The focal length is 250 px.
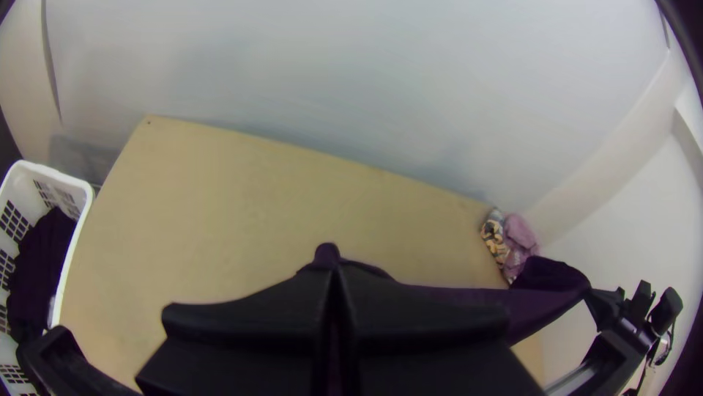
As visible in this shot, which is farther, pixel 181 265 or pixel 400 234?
pixel 400 234

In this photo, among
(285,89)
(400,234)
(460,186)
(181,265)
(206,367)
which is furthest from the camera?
(460,186)

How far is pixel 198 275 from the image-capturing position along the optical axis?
34.6cm

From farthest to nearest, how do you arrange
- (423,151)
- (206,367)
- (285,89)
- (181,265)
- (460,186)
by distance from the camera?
(460,186), (423,151), (285,89), (181,265), (206,367)

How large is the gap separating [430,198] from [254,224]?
1.541 feet

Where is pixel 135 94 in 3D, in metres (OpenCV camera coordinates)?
(-0.459, -0.249, 0.409)

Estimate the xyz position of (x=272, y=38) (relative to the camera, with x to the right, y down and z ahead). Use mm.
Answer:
(-111, -299, 382)

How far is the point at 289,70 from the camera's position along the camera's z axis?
17.46 inches

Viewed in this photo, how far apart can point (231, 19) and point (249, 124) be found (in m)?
0.252

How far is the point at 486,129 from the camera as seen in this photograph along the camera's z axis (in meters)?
0.580

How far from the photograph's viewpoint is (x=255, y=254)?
0.405 m

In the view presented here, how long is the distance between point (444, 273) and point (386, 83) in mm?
441

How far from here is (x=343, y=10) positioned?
0.346 meters

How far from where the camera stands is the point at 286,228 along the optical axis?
0.454 meters

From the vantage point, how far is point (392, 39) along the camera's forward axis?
1.298 feet

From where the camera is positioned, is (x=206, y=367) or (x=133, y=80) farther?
(x=133, y=80)

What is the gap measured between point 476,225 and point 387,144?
1.229 feet

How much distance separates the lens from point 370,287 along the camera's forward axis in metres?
0.067

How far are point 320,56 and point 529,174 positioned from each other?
2.801 ft

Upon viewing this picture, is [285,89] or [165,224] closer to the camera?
[165,224]

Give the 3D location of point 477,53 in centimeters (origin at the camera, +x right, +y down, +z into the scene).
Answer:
(30.6, -31.6, 40.4)

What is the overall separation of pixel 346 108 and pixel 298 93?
0.368ft

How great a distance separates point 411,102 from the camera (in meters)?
0.519
